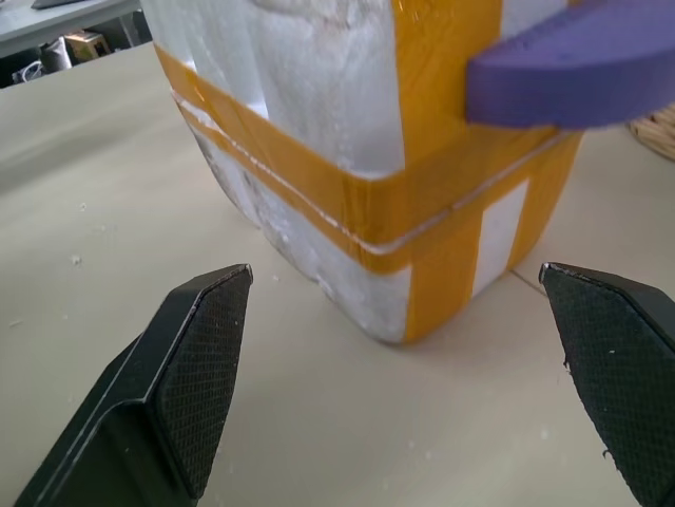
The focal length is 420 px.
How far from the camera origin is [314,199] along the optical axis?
0.602 feet

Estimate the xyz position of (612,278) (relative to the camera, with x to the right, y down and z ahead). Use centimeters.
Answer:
(5.6, 0.5, 8.3)

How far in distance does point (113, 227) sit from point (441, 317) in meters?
0.309

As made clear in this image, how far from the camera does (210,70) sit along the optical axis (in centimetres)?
19.8

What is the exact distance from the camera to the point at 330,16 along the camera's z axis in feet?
0.349

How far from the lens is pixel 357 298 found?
0.748 ft

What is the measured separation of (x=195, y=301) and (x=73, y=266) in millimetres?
343

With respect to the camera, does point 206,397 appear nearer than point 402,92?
Yes

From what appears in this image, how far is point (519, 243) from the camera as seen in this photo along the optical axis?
25.5 centimetres

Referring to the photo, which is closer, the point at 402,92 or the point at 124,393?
the point at 124,393

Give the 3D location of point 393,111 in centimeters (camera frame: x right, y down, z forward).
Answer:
(1.7, -4.0, 11.8)

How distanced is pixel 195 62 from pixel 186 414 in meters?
0.194

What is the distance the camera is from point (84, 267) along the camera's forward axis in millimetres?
352

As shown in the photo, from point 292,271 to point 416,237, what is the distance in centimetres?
16.2

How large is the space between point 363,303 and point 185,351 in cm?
16.6

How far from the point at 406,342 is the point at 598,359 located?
0.570 feet

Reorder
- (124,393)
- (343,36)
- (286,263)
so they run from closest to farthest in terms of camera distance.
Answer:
(124,393) < (343,36) < (286,263)

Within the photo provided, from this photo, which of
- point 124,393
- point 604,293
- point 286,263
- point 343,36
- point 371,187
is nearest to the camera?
point 124,393

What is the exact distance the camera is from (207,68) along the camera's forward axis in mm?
198

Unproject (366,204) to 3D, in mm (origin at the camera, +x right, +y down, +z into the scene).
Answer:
(12, -17, 147)

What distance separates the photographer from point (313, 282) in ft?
1.000

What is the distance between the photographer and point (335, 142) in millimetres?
135

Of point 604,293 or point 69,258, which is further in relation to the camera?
point 69,258
